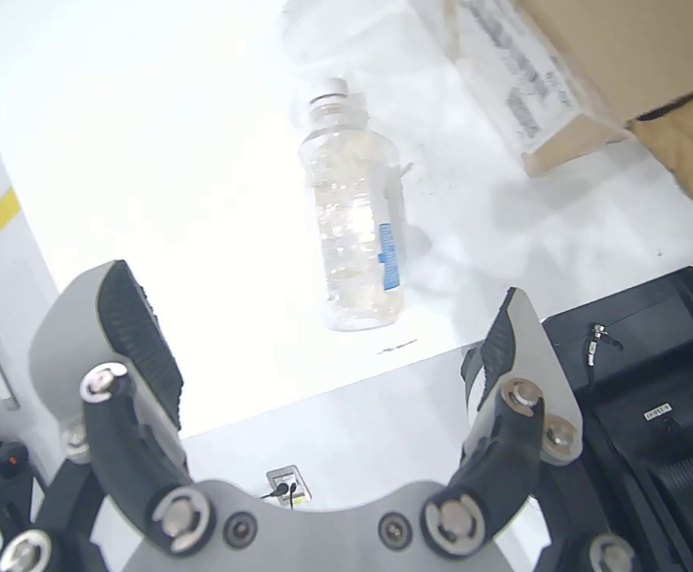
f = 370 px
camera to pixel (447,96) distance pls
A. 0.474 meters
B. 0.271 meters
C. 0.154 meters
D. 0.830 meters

B. 0.271 meters

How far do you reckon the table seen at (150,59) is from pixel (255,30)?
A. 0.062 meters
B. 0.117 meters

B. 0.117 meters

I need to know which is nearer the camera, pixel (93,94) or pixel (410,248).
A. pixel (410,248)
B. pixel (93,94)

A. pixel (410,248)

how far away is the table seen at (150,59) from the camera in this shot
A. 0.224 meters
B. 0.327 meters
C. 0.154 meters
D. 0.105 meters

B. 0.327 meters

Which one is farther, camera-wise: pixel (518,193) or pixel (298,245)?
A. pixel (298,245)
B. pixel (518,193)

A. pixel (298,245)

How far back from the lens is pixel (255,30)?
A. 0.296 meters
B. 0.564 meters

A. 0.296 meters

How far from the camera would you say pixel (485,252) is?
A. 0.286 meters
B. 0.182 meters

A. 0.286 meters

